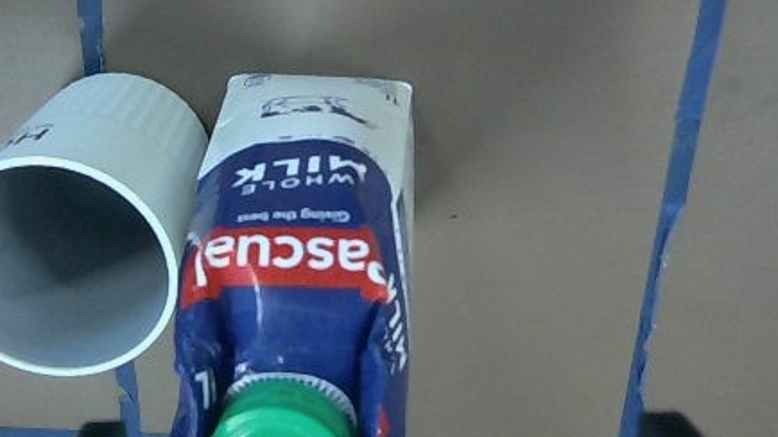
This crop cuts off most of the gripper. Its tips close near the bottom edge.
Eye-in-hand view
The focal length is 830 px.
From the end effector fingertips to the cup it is 0.222 m.
